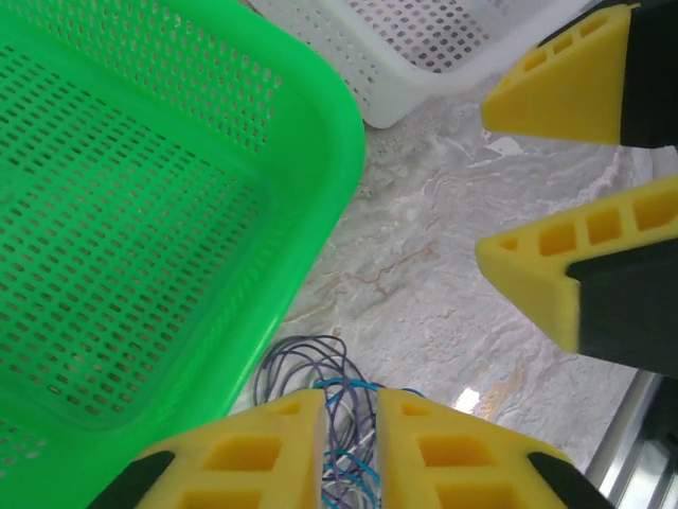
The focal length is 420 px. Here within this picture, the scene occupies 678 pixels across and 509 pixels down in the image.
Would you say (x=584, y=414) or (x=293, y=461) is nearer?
(x=293, y=461)

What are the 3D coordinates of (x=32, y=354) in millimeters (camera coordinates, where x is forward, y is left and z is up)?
(231, 175, -56)

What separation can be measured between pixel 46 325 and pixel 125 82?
0.557ft

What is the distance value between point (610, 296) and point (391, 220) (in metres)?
0.224

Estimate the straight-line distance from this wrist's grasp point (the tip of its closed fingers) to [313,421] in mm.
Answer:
21

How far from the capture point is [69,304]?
24.2 centimetres

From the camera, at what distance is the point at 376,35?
0.231 metres

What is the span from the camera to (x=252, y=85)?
243mm

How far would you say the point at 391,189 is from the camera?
327mm

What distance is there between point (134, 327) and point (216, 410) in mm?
116

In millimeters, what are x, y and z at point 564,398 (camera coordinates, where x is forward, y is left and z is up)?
(308, -164, -107)

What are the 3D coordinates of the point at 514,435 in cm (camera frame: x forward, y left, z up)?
(6.8, -2.8, -3.0)

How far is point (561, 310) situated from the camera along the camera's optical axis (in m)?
0.108

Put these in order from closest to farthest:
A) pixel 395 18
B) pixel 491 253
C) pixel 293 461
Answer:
pixel 293 461
pixel 491 253
pixel 395 18

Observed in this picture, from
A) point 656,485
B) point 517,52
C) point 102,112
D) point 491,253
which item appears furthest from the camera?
point 656,485

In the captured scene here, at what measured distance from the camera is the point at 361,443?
0.263m

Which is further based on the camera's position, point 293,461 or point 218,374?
point 218,374

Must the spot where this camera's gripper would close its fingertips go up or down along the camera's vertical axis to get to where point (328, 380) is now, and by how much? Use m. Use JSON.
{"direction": "down", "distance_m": 0.044}

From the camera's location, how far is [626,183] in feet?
1.290

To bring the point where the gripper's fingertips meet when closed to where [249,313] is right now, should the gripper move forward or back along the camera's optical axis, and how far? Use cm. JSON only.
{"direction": "forward", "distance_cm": 8.5}

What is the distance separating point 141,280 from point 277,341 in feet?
0.304

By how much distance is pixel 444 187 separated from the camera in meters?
0.340

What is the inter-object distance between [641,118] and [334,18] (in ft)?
0.533

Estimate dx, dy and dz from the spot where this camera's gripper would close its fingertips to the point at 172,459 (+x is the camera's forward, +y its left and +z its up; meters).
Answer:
(-0.032, 0.027, 0.005)

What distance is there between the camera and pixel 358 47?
0.235 m

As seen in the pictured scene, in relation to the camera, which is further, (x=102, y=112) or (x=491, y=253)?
(x=102, y=112)

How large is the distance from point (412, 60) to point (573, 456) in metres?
0.343
